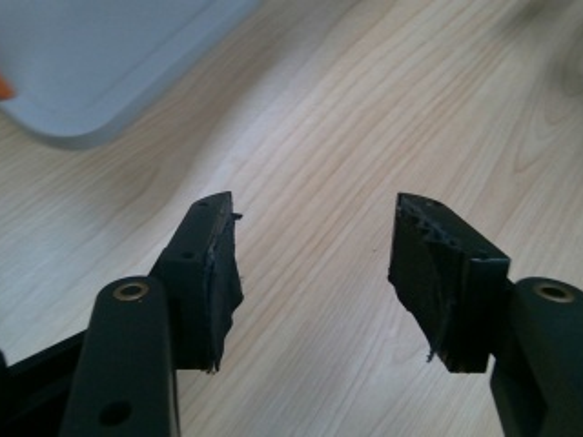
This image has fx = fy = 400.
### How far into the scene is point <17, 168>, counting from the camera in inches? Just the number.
5.6

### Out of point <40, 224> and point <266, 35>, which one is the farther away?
point <266, 35>

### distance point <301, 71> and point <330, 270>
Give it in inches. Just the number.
3.8

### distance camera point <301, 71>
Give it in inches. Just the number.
7.6

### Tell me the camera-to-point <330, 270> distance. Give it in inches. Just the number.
6.8

